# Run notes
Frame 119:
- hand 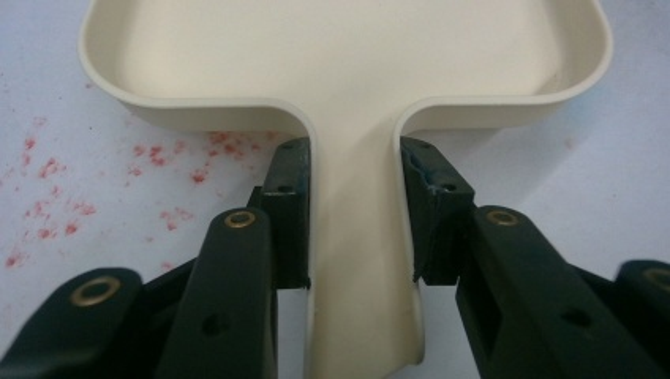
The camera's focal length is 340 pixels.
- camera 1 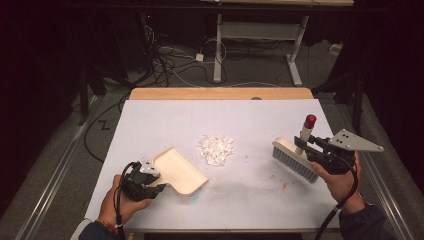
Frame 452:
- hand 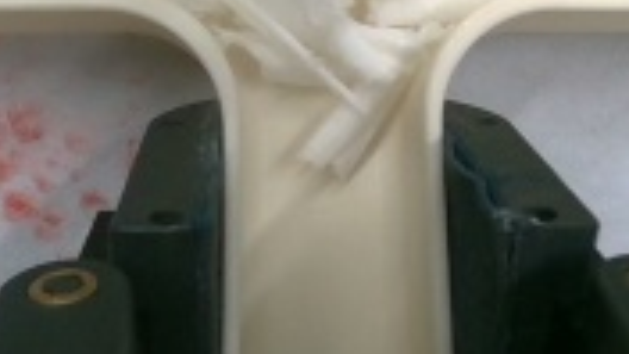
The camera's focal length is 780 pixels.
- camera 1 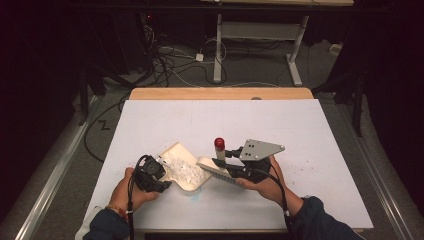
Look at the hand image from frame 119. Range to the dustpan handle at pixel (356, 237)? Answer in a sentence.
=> The picture puts the dustpan handle at pixel (356, 237) at a depth of 9.9 cm.
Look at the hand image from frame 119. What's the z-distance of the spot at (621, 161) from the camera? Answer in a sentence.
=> The spot at (621, 161) has a depth from the camera of 13.8 cm.
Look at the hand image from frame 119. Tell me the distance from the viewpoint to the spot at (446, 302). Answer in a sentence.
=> From where the picture was taken, the spot at (446, 302) is about 12.7 cm away.
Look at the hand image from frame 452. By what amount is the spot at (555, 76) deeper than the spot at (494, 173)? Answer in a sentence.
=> Taking the spot at (494, 173) as the reference, the spot at (555, 76) is farther away by 3.5 cm.
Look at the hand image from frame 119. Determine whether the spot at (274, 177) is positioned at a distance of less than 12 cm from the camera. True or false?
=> true
